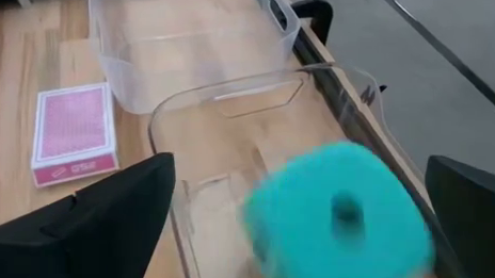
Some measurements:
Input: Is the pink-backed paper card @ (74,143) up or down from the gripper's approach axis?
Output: down
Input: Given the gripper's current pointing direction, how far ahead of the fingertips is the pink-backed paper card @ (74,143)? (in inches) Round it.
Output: 7 in
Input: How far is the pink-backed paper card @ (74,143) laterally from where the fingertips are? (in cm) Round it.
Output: left: 18 cm
